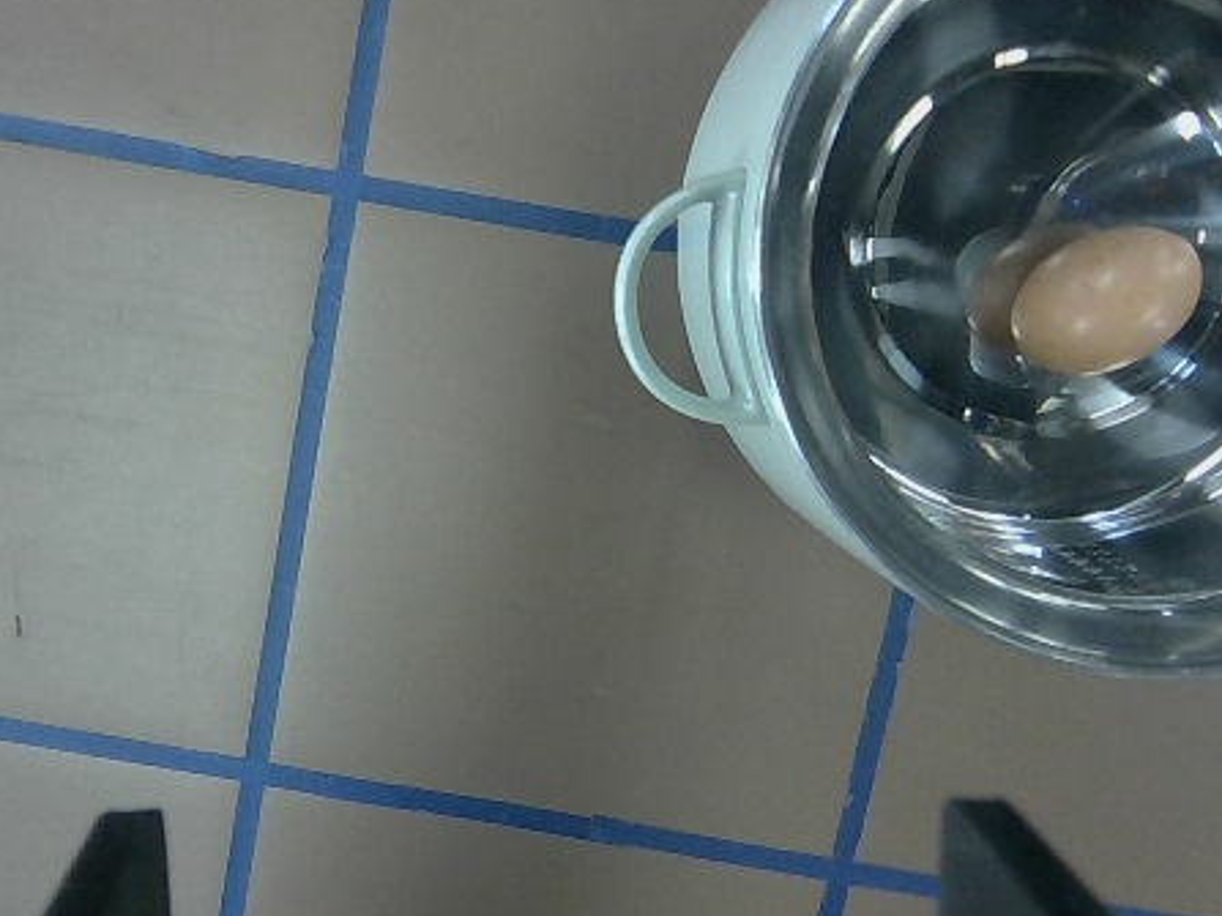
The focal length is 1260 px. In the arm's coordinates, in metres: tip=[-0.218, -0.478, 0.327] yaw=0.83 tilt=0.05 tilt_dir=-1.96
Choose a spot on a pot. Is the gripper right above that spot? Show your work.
Pot: pixel (1042, 66)
Where the gripper would land: (514, 421)
Error right in the picture ≈ 0.175 m
Error up in the picture ≈ 0.126 m
Picture right, in the arm's axes = (cos(yaw), sin(yaw)) = (cos(0.83), sin(0.83)) = (0.675, 0.738)
Picture up, in the arm's axes = (-sin(yaw), cos(yaw)) = (-0.738, 0.675)
Move = error right × picture right + error up × picture up = 0.175 × (0.675, 0.738) + 0.126 × (-0.738, 0.675) = (0.025, 0.214) m
Target = tip + move = (-0.218, -0.478) + (0.025, 0.214) = (-0.193, -0.264) m
Length of the move = √(0.025² + 0.214²) = 0.215 m
Lined up (within 0.02 m)? 0.215 ≥ 0.02, so no
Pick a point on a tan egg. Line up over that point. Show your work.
Tan egg: pixel (1108, 293)
Where the gripper would land: (514, 421)
Error right in the picture ≈ 0.186 m
Error up in the picture ≈ 0.053 m
Picture right, in the arm's axes = (cos(yaw), sin(yaw)) = (cos(0.83), sin(0.83)) = (0.675, 0.738)
Picture up, in the arm's axes = (-sin(yaw), cos(yaw)) = (-0.738, 0.675)
Move = error right × picture right + error up × picture up = 0.186 × (0.675, 0.738) + 0.053 × (-0.738, 0.675) = (0.086, 0.173) m
Target = tip + move = (-0.218, -0.478) + (0.086, 0.173) = (-0.132, -0.305) m
Length of the move = √(0.086² + 0.173²) = 0.193 m
Lined up to begin with (within 0.02 m)? 0.193 ≥ 0.02, so no
